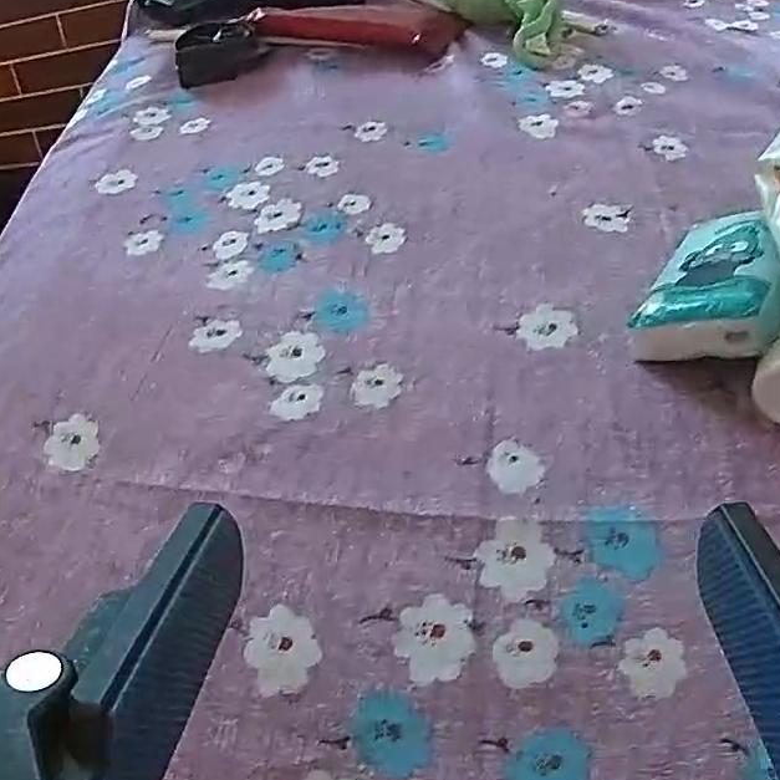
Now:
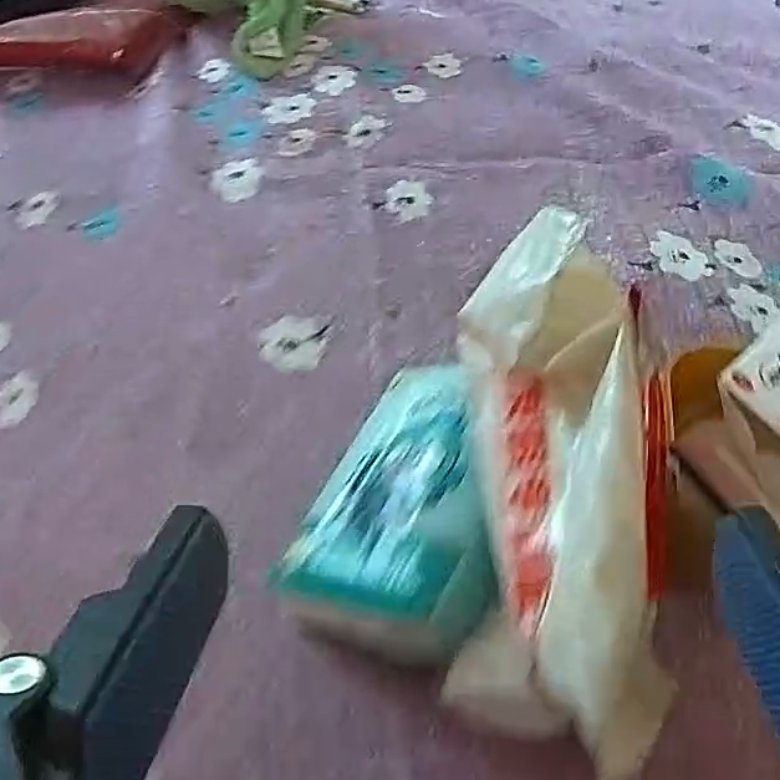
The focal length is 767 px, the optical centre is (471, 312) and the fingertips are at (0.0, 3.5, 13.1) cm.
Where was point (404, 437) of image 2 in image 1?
[716, 243]
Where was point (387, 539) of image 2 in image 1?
[718, 284]
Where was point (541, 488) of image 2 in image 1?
out of view
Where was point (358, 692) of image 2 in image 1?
[686, 403]
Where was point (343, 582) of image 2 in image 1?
[691, 310]
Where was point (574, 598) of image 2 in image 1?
out of view
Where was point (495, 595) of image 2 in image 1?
out of view
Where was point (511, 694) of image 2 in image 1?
out of view
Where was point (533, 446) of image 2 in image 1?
out of view
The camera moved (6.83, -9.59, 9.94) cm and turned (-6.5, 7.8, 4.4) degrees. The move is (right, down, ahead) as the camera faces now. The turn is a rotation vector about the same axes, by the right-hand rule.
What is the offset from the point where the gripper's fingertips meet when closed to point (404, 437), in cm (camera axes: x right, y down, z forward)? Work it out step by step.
Match in image 1: (716, 243)
Lens distortion: small
Without the rotation = (716, 243) rotated by (6.5, -7.8, -4.4) degrees = (599, 143)
Disparity in y = 143 − 437 = -294 px
Pixels from centre = 143 − 312 = -169 px
Depth = (focal length × move down − pixels from centre × move ahead) / disparity = (767 × (-9.59) − (-169) × 9.94) / (-294) = (-7355.53 − (-1679.86)) / (-294) = -5675.67 / (-294) = 19.3 cm
Right of the camera = (x − centre x) × depth / focal length = (404 − 471) × 19.3 / 767 = -1.7 cm
Down from the camera = (y − centre y) × depth / focal length = (437 − 312) × 19.3 / 767 = 3.1 cm
Offset = (right, down, depth) − fingertips = (-1.7, 3.1, 19.3) − (0.0, 3.5, 13.1) = (-1.7, -0.4, 6.2) cm
Would the fingertips close on that exact spot? no
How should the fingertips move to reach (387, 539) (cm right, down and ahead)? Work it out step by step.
Match in image 1: (718, 284)
Lens distortion: small
Without the rotation = (718, 284) rotated by (6.5, -7.8, -4.4) degrees = (603, 184)
Disparity in y = 184 − 539 = -355 px
Pixels from centre = 184 − 312 = -128 px
Depth = (focal length × move down − pixels from centre × move ahead) / disparity = (767 × (-9.59) − (-128) × 9.94) / (-355) = (-7355.53 − (-1272.32)) / (-355) = -6083.21 / (-355) = 17.1 cm
Right of the camera ≈ -2.0 cm
Down from the camera ≈ 5.3 cm
Offset = (right, down, depth) − fingertips = (-2.0, 5.3, 17.1) − (0.0, 3.5, 13.1) = (-2.0, 1.8, 4.0) cm
Would the fingertips close on that exact spot? no
